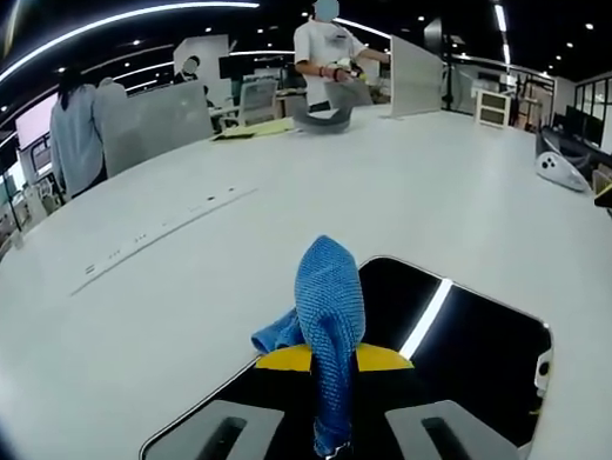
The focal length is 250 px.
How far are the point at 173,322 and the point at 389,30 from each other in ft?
23.188

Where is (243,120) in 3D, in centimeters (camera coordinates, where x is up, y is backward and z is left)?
(111.0, -231.0, 65.0)

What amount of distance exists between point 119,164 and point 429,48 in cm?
221.5

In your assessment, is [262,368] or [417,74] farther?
[417,74]

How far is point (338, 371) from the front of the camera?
86 mm

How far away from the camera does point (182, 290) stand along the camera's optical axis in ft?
0.611

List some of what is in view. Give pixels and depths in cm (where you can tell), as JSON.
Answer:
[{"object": "person", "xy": [330, 59], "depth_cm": 129.6}, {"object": "white partition", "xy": [416, 77], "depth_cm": 93.9}, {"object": "blue cleaning cloth", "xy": [329, 324], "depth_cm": 10.0}, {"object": "large white table", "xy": [289, 206], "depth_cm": 29.1}, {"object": "dark rectangular mirror", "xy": [454, 348]}]

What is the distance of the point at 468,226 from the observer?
0.735ft

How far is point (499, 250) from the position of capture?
0.608 feet

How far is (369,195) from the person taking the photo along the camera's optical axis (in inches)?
11.69

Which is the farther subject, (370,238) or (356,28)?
(356,28)

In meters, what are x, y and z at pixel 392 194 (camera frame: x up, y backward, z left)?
(0.045, -0.296, -0.109)

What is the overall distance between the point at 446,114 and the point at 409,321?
1410mm

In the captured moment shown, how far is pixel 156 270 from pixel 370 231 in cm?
21.4

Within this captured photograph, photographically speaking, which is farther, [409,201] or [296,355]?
[409,201]

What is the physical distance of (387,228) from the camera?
0.770 feet

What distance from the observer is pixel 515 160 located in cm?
43.3

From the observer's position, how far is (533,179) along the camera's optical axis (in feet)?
1.102
